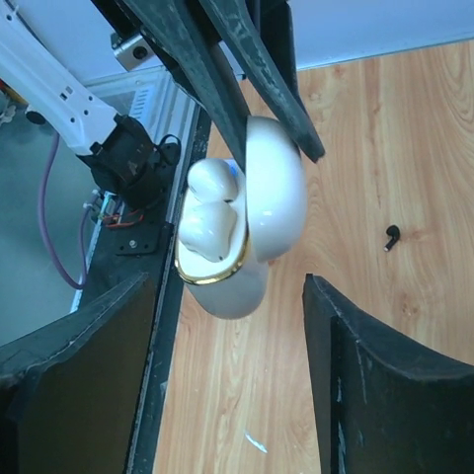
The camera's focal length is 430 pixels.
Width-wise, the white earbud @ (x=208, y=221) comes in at 14 millimetres.
